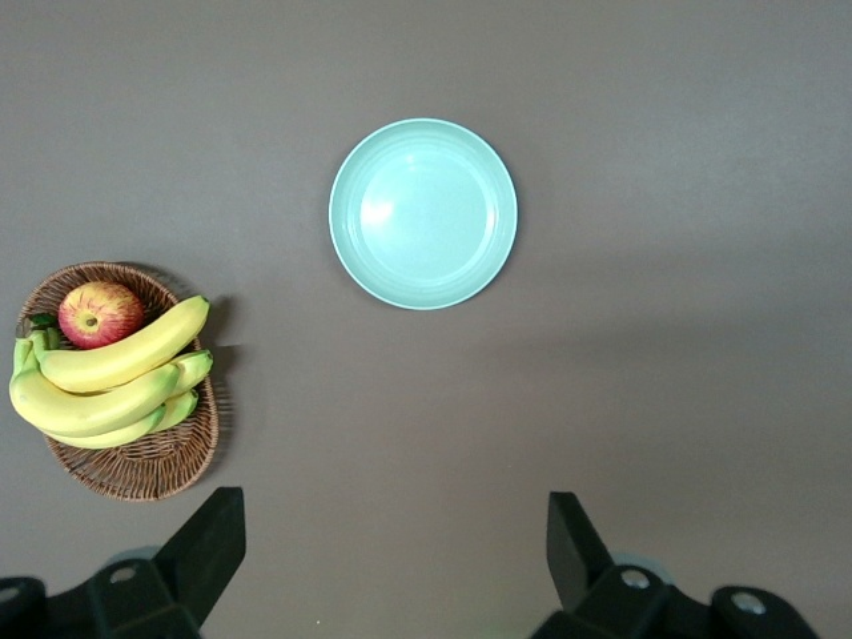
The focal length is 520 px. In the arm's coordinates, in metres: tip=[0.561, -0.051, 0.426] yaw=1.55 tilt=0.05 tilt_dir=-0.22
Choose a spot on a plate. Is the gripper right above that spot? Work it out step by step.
Plate: at (424, 203)
Spot straight below the gripper: (425, 327)
Error right in the image ≈ 0.000 m
Error up in the image ≈ 0.138 m
Image right, in the arm's axes = (cos(yaw), sin(yaw)) = (cos(1.55), sin(1.55)) = (0.021, 1.000)
Image up, in the arm's axes = (-sin(yaw), cos(yaw)) = (-1.000, 0.021)
Move = error right × image right + error up × image up = 0.000 × (0.021, 1.000) + 0.138 × (-1.000, 0.021) = (-0.138, 0.003) m
Goal = tip + move = (0.561, -0.051) + (-0.138, 0.003) = (0.423, -0.048) m
Distance to move = √((-0.138)² + 0.003²) = 0.138 m
Lined up (within 0.02 m)? 0.138 ≥ 0.02, so no
